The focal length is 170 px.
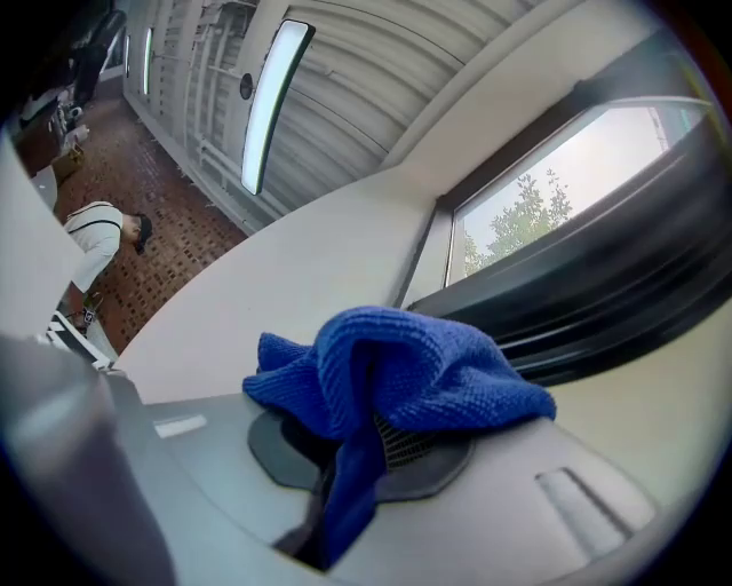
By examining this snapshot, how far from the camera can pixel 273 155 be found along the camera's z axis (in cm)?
129.1

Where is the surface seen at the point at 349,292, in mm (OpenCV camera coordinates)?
(-28, 5, 298)

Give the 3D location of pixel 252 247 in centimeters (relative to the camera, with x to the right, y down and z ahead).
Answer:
(-17.7, -6.5, 23.8)

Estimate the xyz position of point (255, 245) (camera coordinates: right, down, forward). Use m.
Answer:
(-0.174, -0.070, 0.243)

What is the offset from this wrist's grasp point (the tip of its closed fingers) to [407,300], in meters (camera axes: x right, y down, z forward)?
(0.084, -0.033, 0.205)

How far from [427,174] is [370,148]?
0.531m

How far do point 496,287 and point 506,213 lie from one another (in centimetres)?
76.2

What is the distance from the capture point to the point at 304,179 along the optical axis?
1.373 metres

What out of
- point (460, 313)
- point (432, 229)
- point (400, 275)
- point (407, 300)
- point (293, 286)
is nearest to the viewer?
point (460, 313)

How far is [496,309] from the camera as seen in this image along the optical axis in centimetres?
12.4

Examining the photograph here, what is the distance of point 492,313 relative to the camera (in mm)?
128

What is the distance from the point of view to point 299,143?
3.753 feet

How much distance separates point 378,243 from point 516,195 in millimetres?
689

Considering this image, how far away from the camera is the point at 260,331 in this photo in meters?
0.199

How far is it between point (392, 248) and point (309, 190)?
1.438 m

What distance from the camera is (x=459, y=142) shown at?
2.001 ft

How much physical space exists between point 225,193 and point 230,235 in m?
0.562

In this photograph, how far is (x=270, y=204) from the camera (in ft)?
4.540

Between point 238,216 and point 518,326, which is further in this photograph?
point 238,216

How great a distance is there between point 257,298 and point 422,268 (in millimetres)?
334

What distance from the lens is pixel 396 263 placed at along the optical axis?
0.400 metres

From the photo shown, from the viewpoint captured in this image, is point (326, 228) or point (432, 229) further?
point (432, 229)

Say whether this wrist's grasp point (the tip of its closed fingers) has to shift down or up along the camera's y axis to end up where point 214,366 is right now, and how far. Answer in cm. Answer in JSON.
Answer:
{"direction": "down", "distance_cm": 3.6}

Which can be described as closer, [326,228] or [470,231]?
[326,228]

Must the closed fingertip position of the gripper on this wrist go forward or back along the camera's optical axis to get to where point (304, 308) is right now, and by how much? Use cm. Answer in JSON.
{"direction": "forward", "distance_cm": 13.9}

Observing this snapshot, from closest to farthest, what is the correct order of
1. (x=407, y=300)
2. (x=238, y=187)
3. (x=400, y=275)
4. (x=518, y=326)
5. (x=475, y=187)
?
(x=518, y=326) < (x=407, y=300) < (x=400, y=275) < (x=475, y=187) < (x=238, y=187)

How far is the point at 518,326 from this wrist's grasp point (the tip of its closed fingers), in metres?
0.132
